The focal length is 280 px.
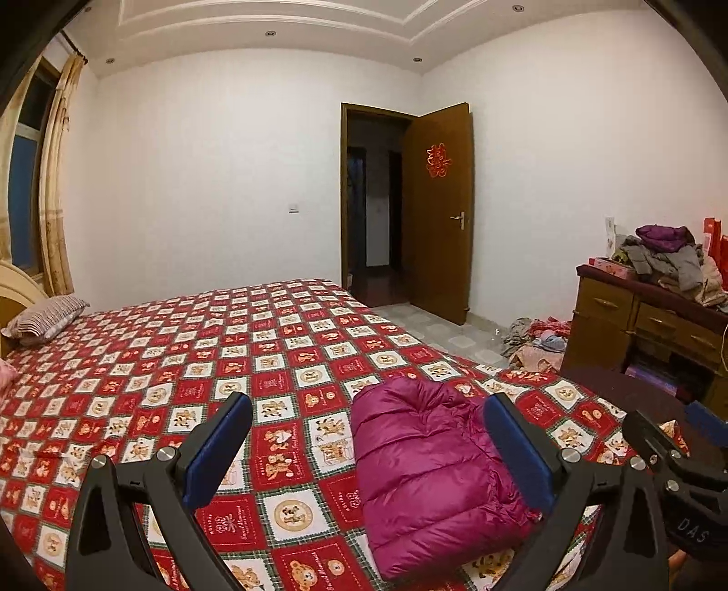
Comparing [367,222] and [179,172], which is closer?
[179,172]

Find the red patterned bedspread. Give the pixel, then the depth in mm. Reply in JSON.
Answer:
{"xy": [228, 355], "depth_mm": 737}

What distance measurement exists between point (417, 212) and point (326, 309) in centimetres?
220.8

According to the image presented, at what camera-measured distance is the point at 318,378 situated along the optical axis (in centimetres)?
64.3

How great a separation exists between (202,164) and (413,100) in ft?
7.736

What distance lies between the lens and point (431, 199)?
2665 mm

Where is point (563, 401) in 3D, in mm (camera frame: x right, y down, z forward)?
(421, 192, 479)

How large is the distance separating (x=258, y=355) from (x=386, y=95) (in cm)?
297.0

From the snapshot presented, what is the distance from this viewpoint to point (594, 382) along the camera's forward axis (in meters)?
1.064

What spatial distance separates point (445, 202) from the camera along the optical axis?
250.6cm

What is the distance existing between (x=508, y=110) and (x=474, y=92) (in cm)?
47.4

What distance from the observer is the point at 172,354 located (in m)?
0.730

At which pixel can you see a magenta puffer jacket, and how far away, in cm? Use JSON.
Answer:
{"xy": [428, 478], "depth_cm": 28.9}

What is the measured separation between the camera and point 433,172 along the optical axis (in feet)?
8.393

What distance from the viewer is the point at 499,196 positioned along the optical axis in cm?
205.7

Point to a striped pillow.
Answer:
(46, 318)

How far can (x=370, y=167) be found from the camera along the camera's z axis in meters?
3.422

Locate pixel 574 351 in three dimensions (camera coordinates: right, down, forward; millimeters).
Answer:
(1087, 205, 1186)

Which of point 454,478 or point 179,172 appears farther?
point 179,172

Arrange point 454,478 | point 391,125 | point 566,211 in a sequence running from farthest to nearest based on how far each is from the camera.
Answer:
point 391,125 → point 566,211 → point 454,478
